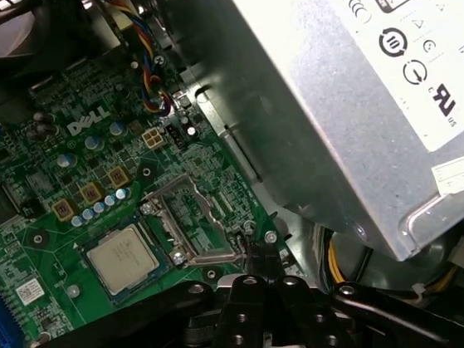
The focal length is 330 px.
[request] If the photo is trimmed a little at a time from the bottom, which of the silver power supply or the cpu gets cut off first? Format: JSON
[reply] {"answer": "the cpu"}
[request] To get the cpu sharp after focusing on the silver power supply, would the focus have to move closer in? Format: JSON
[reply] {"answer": "no"}
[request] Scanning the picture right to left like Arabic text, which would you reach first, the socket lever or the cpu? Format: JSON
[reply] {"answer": "the socket lever"}
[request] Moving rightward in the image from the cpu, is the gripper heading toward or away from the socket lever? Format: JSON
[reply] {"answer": "toward"}
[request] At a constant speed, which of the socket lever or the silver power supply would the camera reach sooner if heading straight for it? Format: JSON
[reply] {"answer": "the silver power supply"}
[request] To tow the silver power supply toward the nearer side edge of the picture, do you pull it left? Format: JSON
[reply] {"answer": "no"}
